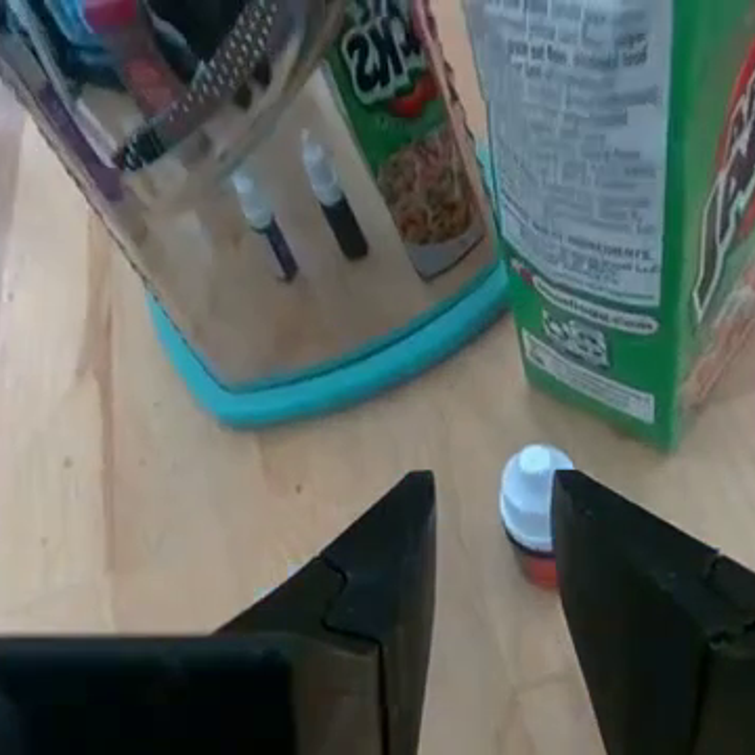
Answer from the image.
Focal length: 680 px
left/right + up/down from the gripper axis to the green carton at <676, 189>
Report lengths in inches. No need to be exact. right: 1 / up: 2
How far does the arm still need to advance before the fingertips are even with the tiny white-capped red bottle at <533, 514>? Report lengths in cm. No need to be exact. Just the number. 2
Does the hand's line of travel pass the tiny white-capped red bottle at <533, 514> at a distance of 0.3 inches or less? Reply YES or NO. NO
